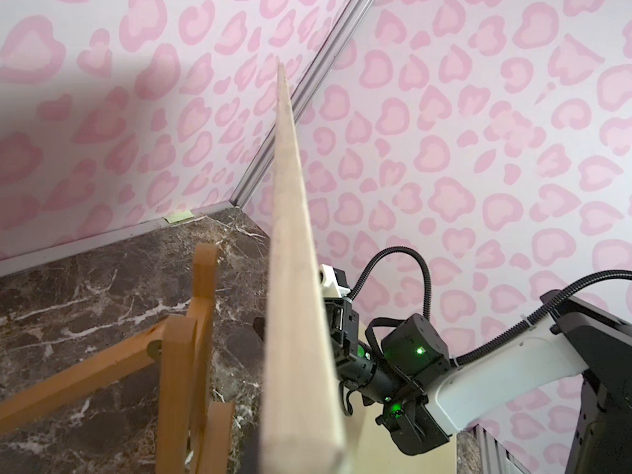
I'd like the distance from the camera to pixel column 414, row 439. In m, please. Digits only.
0.490
Can you estimate how far pixel column 37, row 274 is from pixel column 23, row 24? In m, please. Digits only.
0.265
Which one is closer up, pixel column 528, row 104 or pixel column 118, row 412?
pixel column 118, row 412
